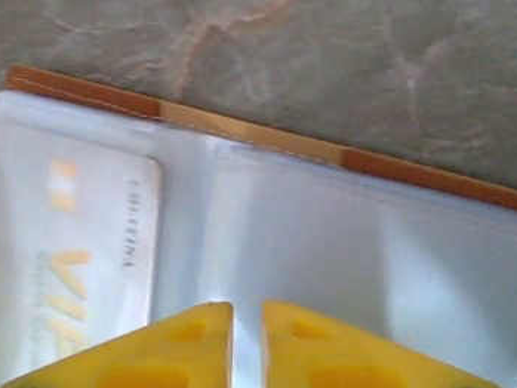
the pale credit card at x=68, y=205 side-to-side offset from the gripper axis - left: 4.0 centimetres
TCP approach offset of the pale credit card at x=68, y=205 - 3.7 centimetres
